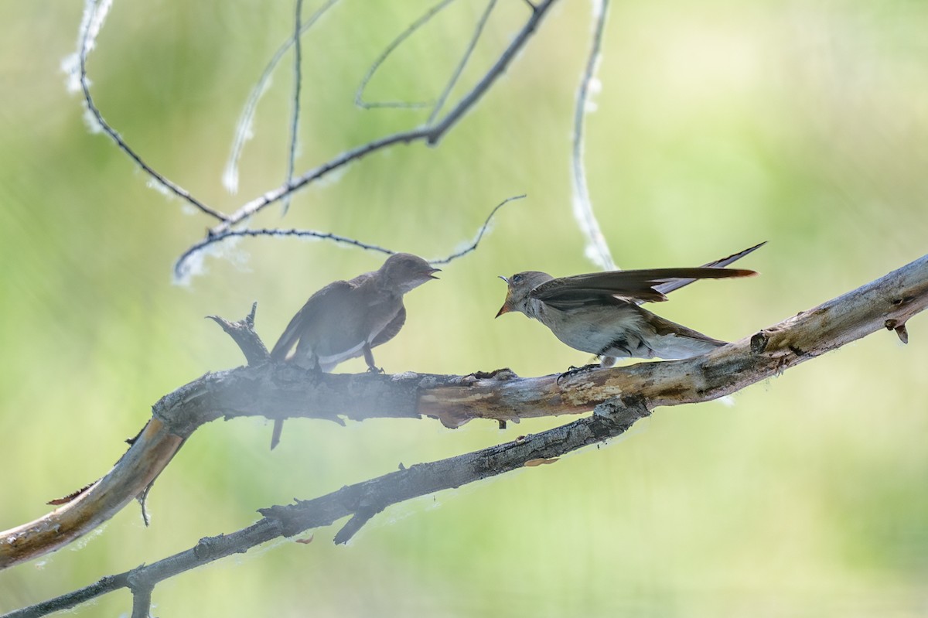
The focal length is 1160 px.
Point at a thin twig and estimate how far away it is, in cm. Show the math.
Pixel: (319, 236)
Edges: (175, 264), (523, 196)
Size in the image = sqrt((523 - 175)^2 + (264 - 196)^2) = 355 px
Actual size: about 18.2 cm
Distance from the camera = focal length * actual size / size in the image = 1160 * 18.2 / 355 = 59.5 cm
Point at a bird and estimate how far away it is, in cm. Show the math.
Pixel: (617, 309)
Edges: (500, 309), (755, 274)
Size in the image = sqrt((755 - 500)^2 + (309 - 274)^2) = 257 px
Actual size: about 11.4 cm
Distance from the camera = focal length * actual size / size in the image = 1160 * 11.4 / 257 = 51.5 cm
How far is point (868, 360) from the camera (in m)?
0.745
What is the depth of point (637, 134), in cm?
78.3
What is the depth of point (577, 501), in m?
0.750
